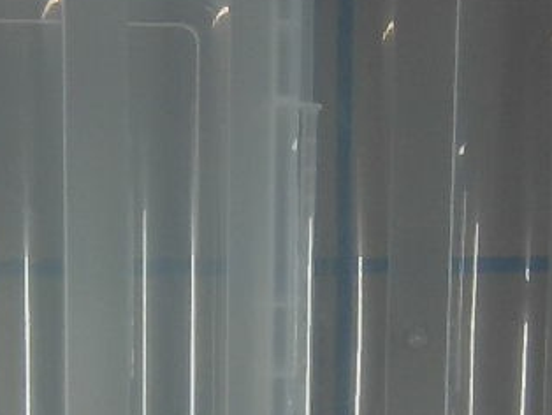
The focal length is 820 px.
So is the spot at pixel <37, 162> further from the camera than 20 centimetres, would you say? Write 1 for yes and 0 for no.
1
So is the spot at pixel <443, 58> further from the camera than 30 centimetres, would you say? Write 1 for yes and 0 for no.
1
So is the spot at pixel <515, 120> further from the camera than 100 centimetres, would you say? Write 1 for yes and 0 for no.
0
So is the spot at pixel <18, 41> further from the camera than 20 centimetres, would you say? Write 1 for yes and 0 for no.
1
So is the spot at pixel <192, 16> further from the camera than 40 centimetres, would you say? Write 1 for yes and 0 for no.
1
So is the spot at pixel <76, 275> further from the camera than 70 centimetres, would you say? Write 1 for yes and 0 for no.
0
